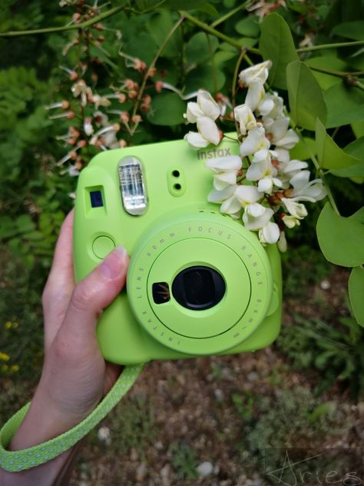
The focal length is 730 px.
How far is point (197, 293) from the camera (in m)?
0.386
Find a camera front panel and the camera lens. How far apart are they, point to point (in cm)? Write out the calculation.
Camera front panel: pixel (210, 258), depth: about 37.9 cm
Camera lens: pixel (198, 287), depth: about 38.5 cm
Offset across the image: about 1.7 cm
Depth offset = 38.5 - 37.9 = 0.6 cm
Distance = sqrt(offset across the image^2 + depth offset^2) = sqrt(1.7^2 + 0.6^2) = 1.8 cm
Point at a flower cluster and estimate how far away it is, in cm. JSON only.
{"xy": [258, 161], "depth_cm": 35.4}
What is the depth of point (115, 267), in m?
0.395
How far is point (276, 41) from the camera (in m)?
0.360
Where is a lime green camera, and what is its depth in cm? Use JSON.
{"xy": [173, 257], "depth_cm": 38.0}
